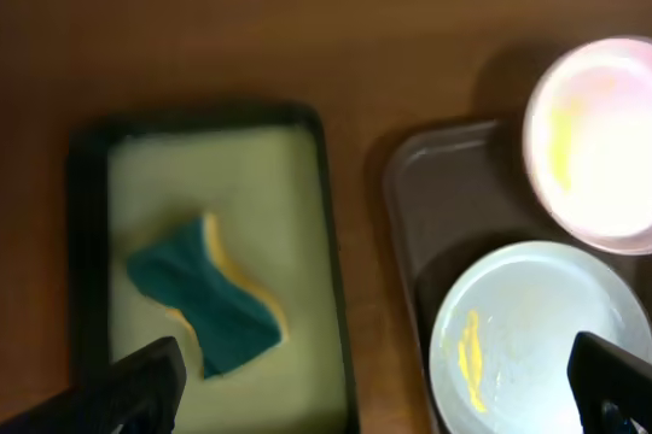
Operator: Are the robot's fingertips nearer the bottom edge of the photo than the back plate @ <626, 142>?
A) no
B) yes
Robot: B
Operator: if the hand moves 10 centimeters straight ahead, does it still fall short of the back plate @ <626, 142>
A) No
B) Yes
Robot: B
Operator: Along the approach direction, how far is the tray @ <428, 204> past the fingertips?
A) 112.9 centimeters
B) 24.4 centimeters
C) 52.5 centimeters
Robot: B
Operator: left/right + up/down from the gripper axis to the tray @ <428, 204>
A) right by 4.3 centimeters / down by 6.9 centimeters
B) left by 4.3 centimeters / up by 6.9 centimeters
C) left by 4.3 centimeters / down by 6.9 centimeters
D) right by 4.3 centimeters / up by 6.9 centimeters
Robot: A
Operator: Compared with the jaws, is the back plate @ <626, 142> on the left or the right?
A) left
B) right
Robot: B
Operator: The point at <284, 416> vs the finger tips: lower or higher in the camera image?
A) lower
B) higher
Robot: A
